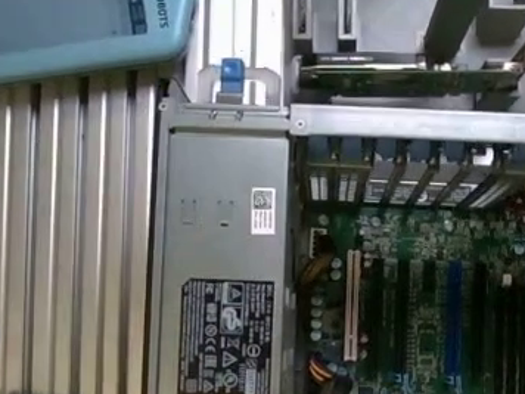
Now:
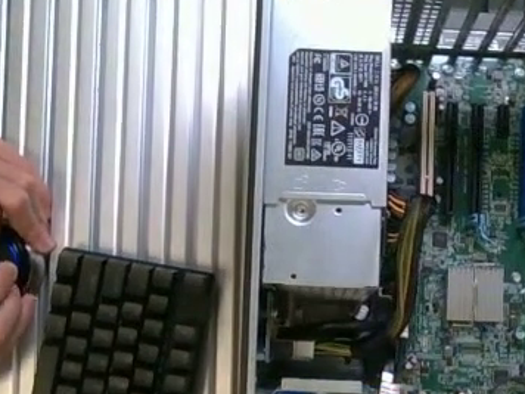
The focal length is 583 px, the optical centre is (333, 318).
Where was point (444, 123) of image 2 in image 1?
[370, 277]
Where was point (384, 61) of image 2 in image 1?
[276, 288]
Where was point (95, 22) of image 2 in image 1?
[25, 170]
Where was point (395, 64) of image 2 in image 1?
[322, 218]
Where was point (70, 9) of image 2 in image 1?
[0, 156]
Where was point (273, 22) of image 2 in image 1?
[165, 252]
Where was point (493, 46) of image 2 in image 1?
[422, 198]
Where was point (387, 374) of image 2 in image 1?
out of view
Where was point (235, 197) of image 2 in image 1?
hidden
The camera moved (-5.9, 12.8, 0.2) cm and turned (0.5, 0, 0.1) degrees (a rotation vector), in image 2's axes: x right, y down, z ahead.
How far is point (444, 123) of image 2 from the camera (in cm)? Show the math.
Same point in image 1: (370, 277)
Lens distortion: small
With the camera's turn undone = (370, 277) rotated by (-0.5, 0, -0.1) degrees = (370, 282)
Parallax in y = 282 - 123 = 159 px
Pixels from centre = 282 - 318 = -36 px
Depth = (focal length * move down - pixels from centre * move ahead) / parallax = (583 * 12.8 - (-36) * 0.2) / 159 = (7462.4 - (-7.2)) / 159 = 7469.6 / 159 = 47.0 cm
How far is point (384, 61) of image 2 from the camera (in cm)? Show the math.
Same point in image 1: (276, 288)
Lens distortion: small
With the camera's turn undone = (276, 288) rotated by (-0.5, 0, -0.1) degrees = (276, 293)
Parallax in y = 293 - 61 = 232 px
Pixels from centre = 293 - 318 = -25 px
Depth = (focal length * move down - pixels from centre * move ahead) / parallax = (583 * 12.8 - (-25) * 0.2) / 232 = (7462.4 - (-5)) / 232 = 7467.4 / 232 = 32.2 cm
